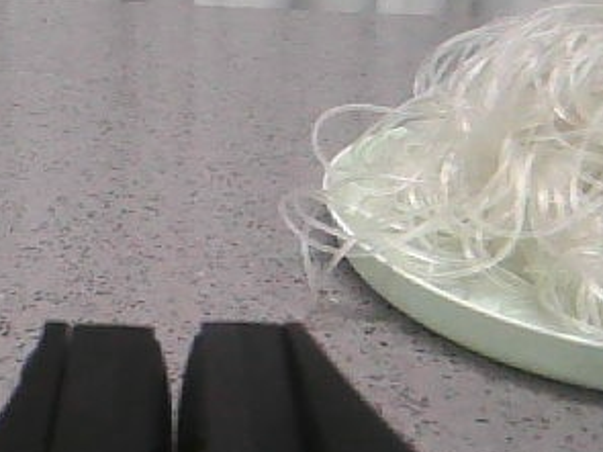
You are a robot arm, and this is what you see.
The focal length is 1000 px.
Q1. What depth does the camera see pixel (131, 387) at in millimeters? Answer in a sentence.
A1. The distance between the lens and pixel (131, 387) is 101 mm.

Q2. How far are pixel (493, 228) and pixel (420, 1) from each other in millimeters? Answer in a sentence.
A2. In the real scene, pixel (493, 228) and pixel (420, 1) are separated by 434 mm, point to point.

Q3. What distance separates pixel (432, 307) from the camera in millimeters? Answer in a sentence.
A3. Pixel (432, 307) has a depth from the camera of 304 mm.

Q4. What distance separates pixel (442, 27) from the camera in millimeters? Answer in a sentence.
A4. In this image, the depth of pixel (442, 27) is roughly 687 mm.

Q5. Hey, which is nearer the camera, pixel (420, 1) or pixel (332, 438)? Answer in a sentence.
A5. Of pixel (420, 1) and pixel (332, 438), nearest the camera position is pixel (332, 438).

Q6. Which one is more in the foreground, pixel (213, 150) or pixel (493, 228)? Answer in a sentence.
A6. Looking at pixel (213, 150) and pixel (493, 228), what sits nearer the lens is pixel (493, 228).

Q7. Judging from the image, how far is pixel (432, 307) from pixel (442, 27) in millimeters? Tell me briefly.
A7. Straight-line distance, pixel (432, 307) to pixel (442, 27): 418 mm.

